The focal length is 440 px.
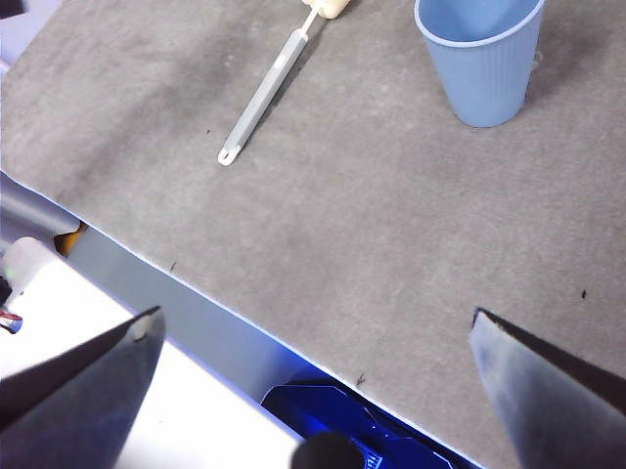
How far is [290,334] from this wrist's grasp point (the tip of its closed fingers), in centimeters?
23.4

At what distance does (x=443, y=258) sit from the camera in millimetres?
336

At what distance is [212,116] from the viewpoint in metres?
0.498

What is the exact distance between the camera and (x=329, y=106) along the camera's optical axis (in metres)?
0.439

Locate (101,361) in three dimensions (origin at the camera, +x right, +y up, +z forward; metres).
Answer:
(-0.047, -0.028, 0.096)

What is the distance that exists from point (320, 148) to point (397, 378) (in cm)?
22.2

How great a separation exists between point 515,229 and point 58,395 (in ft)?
1.019

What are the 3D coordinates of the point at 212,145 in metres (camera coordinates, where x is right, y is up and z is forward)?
(-0.118, 0.096, 0.481)

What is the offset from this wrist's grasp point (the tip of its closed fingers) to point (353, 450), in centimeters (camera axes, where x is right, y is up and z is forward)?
(1.0, -4.3, 0.5)

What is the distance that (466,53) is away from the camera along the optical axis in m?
0.279

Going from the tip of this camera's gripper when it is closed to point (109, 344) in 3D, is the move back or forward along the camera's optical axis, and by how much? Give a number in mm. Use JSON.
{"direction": "back", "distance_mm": 32}

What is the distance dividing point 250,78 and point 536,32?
310 mm

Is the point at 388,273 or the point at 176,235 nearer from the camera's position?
the point at 388,273

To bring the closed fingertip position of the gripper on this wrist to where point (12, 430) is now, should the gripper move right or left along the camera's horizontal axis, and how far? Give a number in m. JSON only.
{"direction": "left", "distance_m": 0.051}

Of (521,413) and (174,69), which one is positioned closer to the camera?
(521,413)

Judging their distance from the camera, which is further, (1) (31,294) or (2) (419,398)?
(1) (31,294)

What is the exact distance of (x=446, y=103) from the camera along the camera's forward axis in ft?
1.274

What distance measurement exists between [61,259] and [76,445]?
48.0 centimetres

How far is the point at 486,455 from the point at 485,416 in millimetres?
23

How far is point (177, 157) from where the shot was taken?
494 millimetres

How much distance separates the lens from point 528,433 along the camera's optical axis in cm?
10.5

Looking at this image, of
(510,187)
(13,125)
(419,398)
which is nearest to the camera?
(419,398)

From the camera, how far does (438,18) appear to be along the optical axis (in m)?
0.317

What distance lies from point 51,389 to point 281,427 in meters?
0.281

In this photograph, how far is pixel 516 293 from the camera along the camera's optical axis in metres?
0.308

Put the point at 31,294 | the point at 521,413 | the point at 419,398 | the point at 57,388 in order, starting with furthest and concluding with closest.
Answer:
the point at 31,294 → the point at 419,398 → the point at 521,413 → the point at 57,388

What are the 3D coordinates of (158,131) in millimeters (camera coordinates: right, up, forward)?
(-192, 121, 524)
